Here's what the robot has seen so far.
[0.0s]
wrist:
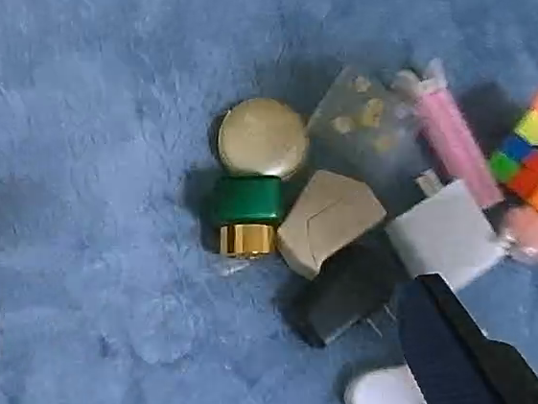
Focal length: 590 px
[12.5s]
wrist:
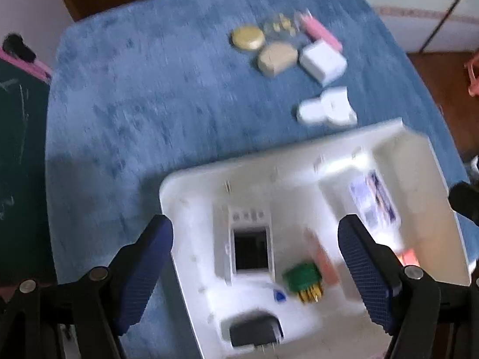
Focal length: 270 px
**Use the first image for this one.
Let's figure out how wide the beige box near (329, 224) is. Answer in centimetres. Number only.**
4.0

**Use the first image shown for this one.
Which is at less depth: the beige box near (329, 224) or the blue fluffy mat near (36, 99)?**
beige box

